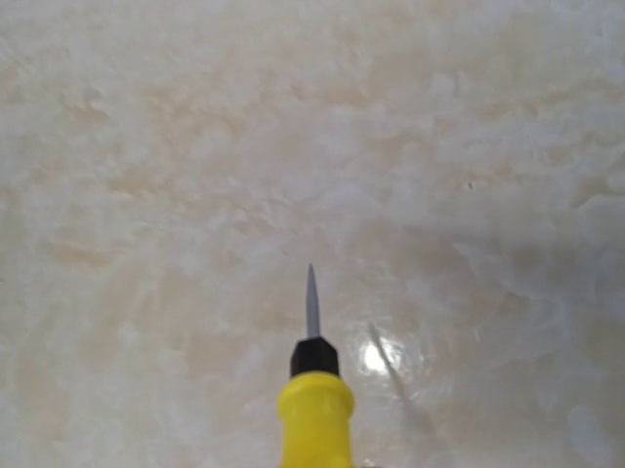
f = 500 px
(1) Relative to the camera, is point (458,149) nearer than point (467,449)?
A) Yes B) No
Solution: B
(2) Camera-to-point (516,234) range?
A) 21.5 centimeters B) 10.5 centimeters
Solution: A
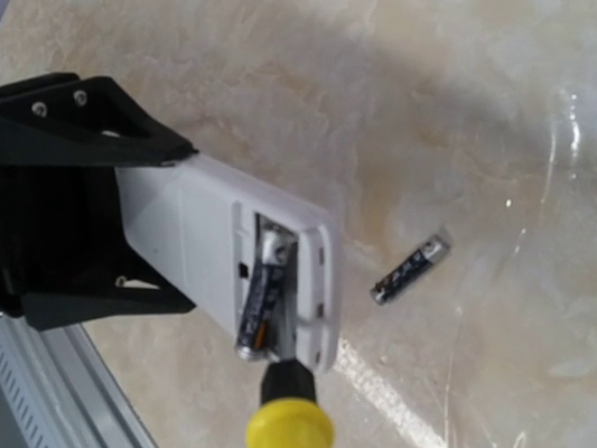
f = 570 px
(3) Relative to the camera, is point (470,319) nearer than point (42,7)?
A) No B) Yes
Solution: B
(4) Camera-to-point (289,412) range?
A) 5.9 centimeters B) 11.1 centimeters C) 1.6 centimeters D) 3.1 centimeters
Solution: B
